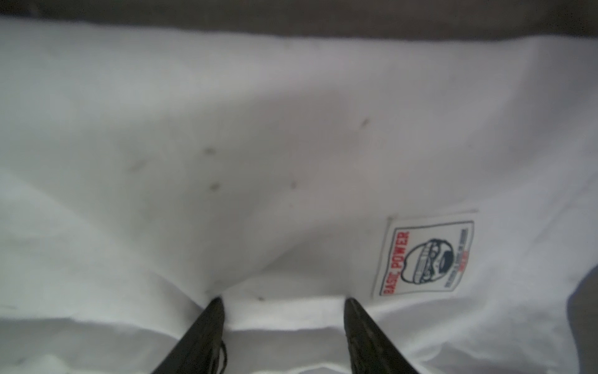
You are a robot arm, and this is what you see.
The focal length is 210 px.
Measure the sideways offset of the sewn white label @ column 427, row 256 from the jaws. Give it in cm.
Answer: 5.7 centimetres right to line up with the sewn white label @ column 427, row 256.
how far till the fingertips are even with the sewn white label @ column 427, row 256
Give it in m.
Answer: It's 0.005 metres.
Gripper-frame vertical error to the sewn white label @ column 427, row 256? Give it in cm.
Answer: The up/down offset of the sewn white label @ column 427, row 256 from the tool axis, in the gripper's own frame, is 2.4 centimetres up.
